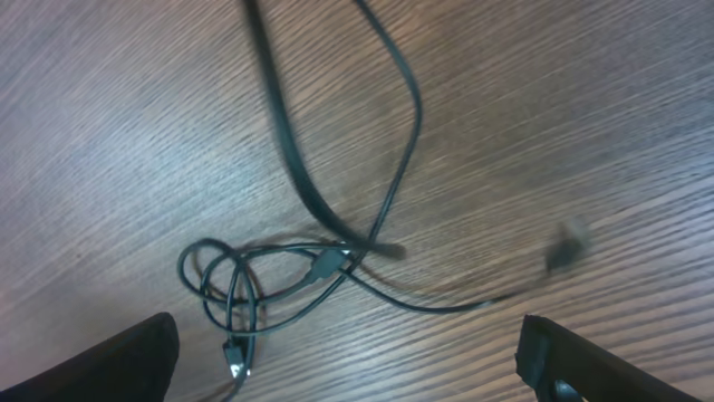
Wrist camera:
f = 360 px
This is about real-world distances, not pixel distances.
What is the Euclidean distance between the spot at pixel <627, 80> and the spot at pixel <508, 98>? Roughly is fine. approximately 0.05 metres
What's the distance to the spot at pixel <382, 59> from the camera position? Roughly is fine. approximately 0.18 metres
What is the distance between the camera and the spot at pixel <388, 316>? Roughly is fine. approximately 0.22 metres
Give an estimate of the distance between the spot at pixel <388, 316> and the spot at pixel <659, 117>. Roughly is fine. approximately 0.17 metres
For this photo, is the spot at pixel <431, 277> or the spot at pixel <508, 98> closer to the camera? the spot at pixel <508, 98>
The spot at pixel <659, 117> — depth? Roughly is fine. approximately 0.16 metres
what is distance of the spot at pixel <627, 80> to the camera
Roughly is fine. approximately 0.16 metres
